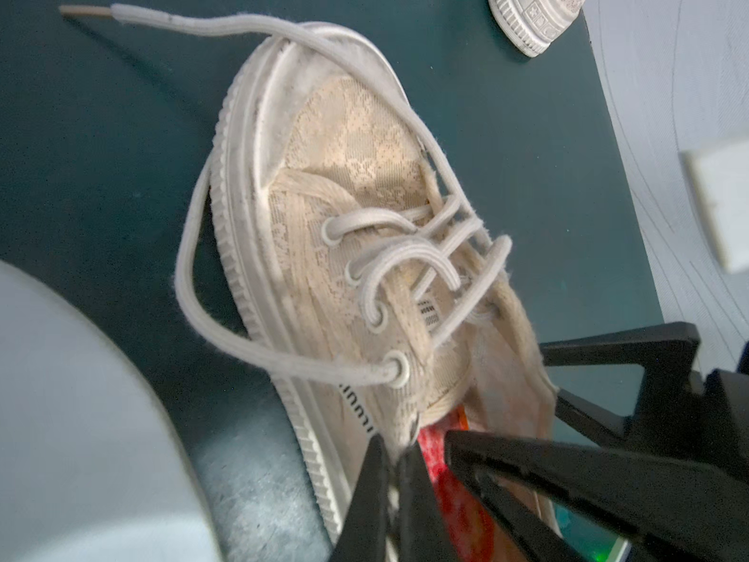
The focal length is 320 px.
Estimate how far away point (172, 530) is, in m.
0.102
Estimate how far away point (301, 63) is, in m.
0.113
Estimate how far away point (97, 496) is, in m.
0.093
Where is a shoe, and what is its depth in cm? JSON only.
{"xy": [391, 342], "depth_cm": 9.5}
